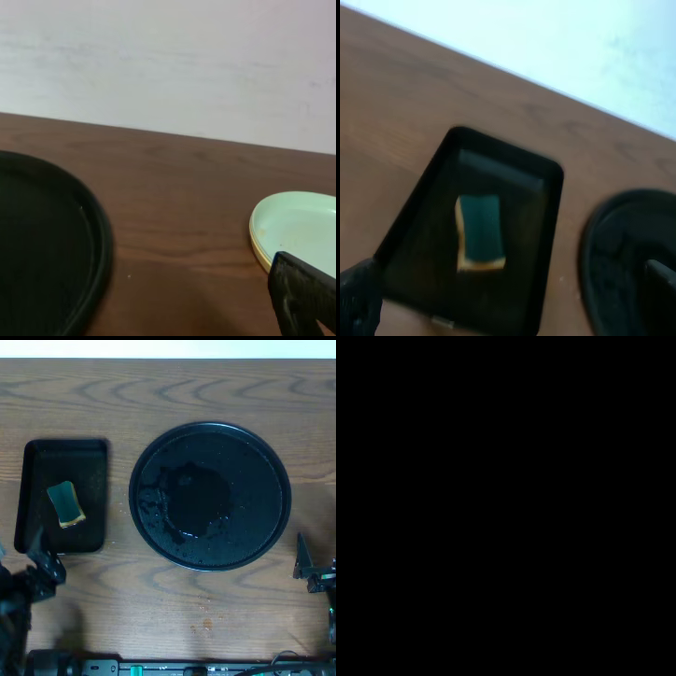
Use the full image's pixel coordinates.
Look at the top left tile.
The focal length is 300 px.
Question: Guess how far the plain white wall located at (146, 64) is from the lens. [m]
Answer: Looks like 0.546 m.

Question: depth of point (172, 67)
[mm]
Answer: About 551 mm.

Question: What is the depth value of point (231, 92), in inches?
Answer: The depth is 22.8 in.

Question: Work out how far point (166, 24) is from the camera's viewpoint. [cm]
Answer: Estimated at 51.7 cm.

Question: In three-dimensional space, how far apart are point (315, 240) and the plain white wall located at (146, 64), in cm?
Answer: Estimated: 37.8 cm.

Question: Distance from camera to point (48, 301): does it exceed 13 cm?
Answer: Yes.

